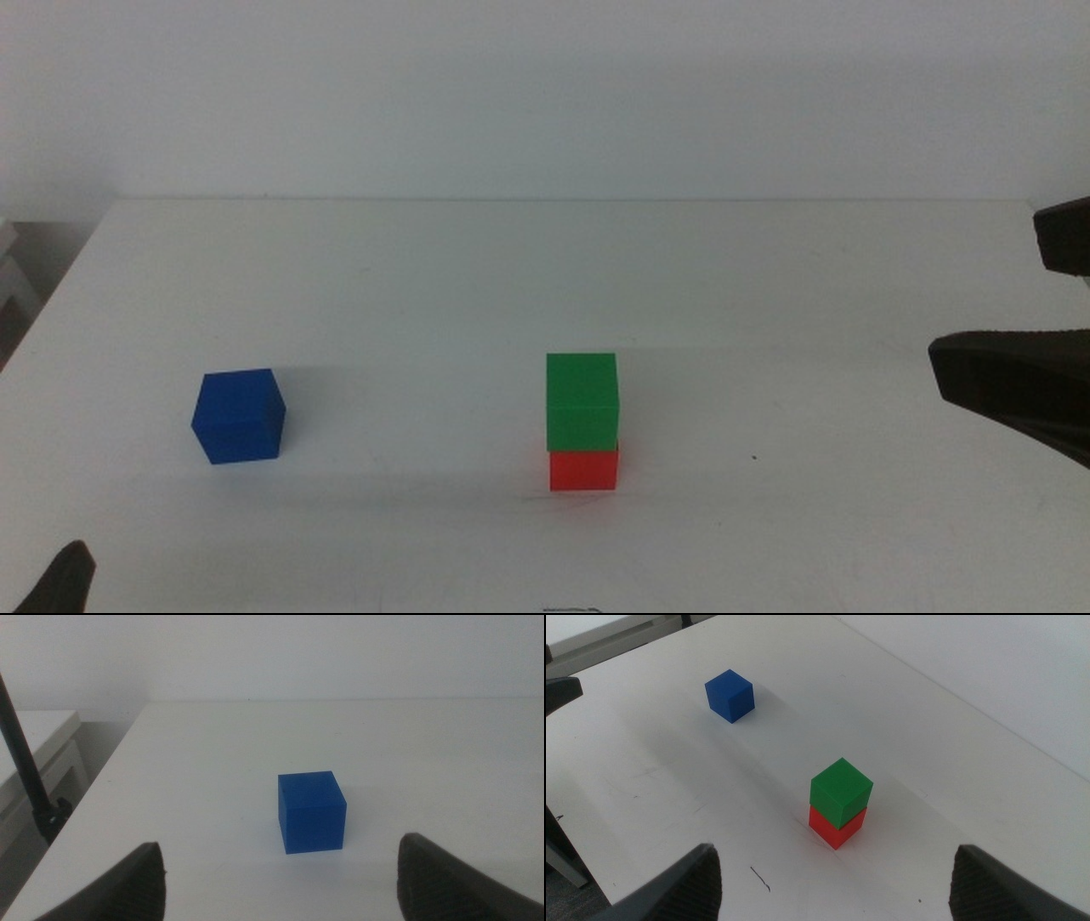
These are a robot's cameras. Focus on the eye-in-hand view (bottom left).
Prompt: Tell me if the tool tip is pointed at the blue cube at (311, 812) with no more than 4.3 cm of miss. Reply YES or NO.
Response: NO

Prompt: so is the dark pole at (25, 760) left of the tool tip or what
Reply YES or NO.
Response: YES

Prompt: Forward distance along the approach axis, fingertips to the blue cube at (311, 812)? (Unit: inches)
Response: The blue cube at (311, 812): 6.9 in.

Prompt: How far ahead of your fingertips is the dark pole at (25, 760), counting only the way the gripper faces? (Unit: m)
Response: Around 0.312 m forward.

